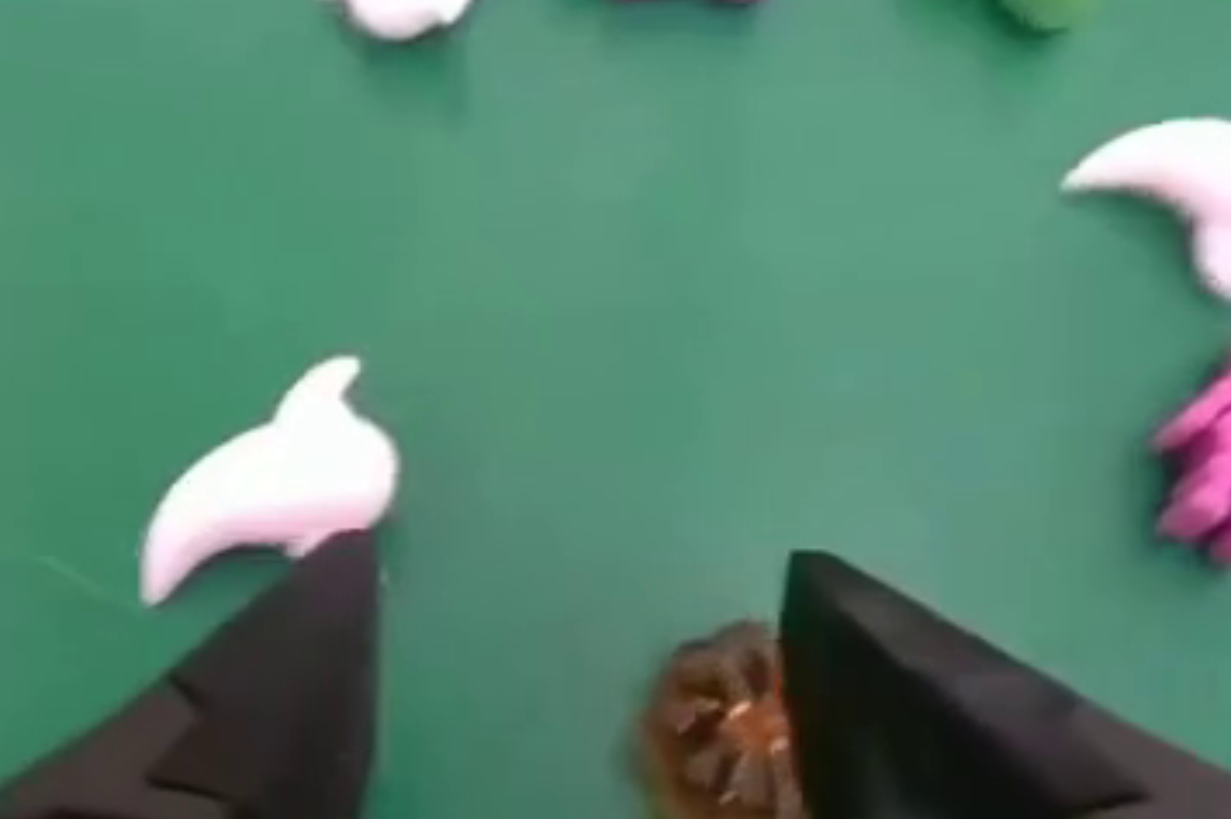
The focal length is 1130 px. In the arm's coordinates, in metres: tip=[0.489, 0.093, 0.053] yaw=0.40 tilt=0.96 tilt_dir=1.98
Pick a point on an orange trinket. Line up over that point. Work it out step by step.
Orange trinket: pixel (720, 744)
Where the gripper would land: (577, 683)
Error right in the image ~ 0.015 m
Error up in the image ~ -0.008 m
Image right, in the arm's axes = (cos(yaw), sin(yaw)) = (cos(0.40), sin(0.40)) = (0.921, 0.389)
Image up, in the arm's axes = (-sin(yaw), cos(yaw)) = (-0.389, 0.921)
Move = error right * image right + error up * image up = 0.015 * (0.921, 0.389) + (-0.008) * (-0.389, 0.921) = (0.017, -0.002) m
New position = tip + move = (0.489, 0.093) + (0.017, -0.002) = (0.506, 0.091) m
Distance to move = sqrt(0.017**2 + (-0.002)**2) = 0.017 m
Already lined up (within 0.02 m)? 0.017 < 0.02, so yes
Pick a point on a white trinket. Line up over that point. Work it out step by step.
White trinket: pixel (271, 478)
Where the gripper would land: (577, 683)
Error right in the image ~ -0.035 m
Error up in the image ~ 0.020 m
Image right, in the arm's axes = (cos(yaw), sin(yaw)) = (cos(0.40), sin(0.40)) = (0.921, 0.389)
Image up, in the arm's axes = (-sin(yaw), cos(yaw)) = (-0.389, 0.921)
Move = error right * image right + error up * image up = -0.035 * (0.921, 0.389) + 0.020 * (-0.389, 0.921) = (-0.040, 0.005) m
New position = tip + move = (0.489, 0.093) + (-0.040, 0.005) = (0.449, 0.098) m
Distance to move = sqrt((-0.040)**2 + 0.005**2) = 0.040 m
Already lined up (within 0.02 m)? 0.040 >= 0.02, so no
